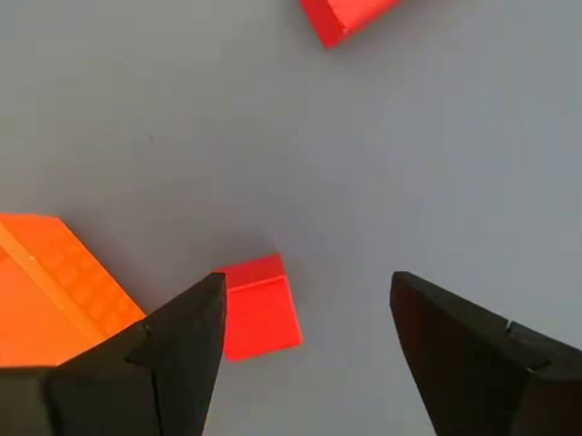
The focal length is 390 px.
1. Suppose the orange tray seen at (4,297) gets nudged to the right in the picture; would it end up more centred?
Yes
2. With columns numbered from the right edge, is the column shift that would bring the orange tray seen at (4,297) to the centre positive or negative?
Negative
